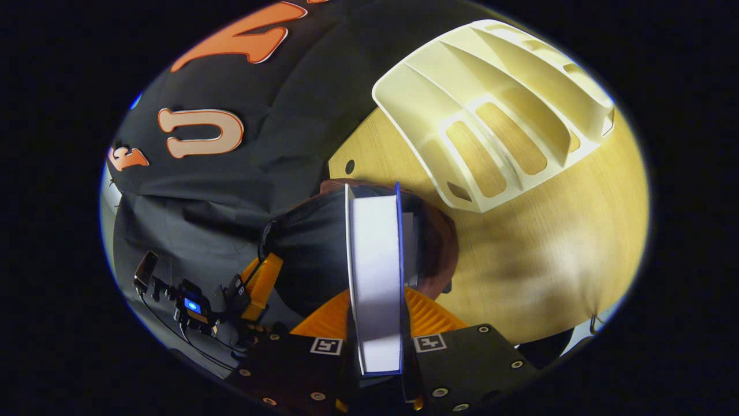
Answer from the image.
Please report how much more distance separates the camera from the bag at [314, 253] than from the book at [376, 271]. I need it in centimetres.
14.8cm
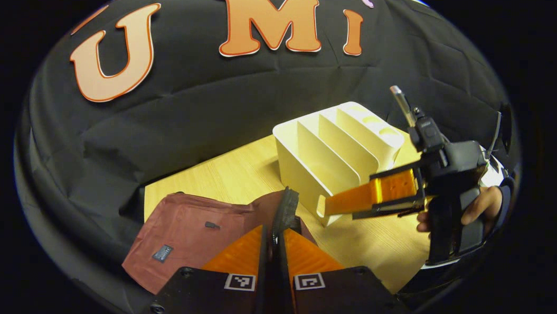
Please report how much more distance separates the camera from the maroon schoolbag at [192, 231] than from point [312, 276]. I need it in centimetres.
22.7cm
